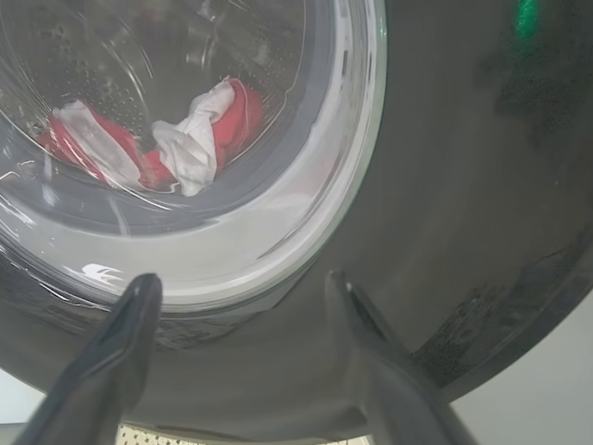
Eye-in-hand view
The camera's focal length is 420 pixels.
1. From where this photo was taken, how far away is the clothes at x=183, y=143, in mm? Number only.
414
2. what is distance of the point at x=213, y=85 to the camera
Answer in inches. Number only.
15.9
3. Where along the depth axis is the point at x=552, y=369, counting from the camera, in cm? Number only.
73.7
